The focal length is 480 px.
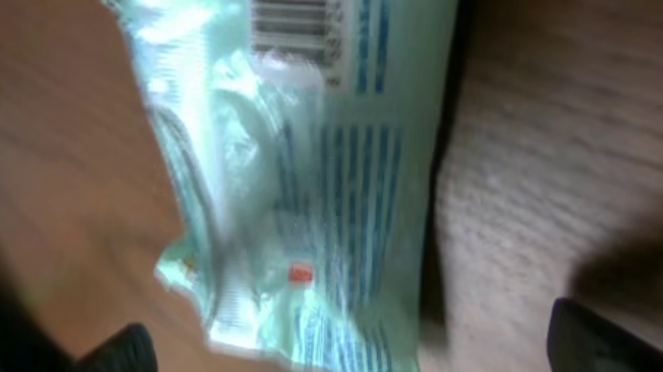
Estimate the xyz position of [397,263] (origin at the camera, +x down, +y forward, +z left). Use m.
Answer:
(0.016, 0.098, -0.014)

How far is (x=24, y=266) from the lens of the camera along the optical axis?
0.286 m

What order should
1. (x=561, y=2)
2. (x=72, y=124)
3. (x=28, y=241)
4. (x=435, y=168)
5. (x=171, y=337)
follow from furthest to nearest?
(x=28, y=241), (x=171, y=337), (x=72, y=124), (x=435, y=168), (x=561, y=2)

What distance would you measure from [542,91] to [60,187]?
20.1cm

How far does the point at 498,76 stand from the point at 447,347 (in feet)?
0.239

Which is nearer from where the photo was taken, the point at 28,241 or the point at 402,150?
the point at 402,150

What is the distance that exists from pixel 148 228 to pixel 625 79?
162 millimetres

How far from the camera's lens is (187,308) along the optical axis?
0.193m

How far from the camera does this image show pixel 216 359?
0.200 m

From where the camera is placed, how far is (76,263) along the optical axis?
9.36 inches

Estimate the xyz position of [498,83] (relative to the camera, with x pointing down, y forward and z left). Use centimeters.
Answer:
(-1.9, 8.5, -3.0)

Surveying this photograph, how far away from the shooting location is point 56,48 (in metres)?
0.160

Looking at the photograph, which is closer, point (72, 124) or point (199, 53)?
point (199, 53)

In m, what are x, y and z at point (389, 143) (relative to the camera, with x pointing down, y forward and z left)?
(-0.007, 0.080, -0.010)

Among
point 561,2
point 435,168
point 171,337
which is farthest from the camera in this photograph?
point 171,337

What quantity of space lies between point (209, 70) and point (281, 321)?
0.055 m

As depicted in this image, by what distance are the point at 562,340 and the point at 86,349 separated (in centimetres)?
29.1

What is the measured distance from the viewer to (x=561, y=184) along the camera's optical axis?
0.088 meters

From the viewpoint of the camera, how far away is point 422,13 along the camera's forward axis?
0.231 feet

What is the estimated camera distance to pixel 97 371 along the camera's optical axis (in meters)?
0.076

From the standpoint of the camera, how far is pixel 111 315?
245 millimetres

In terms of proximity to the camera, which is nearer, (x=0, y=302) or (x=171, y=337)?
(x=171, y=337)

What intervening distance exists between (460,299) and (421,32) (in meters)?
0.068
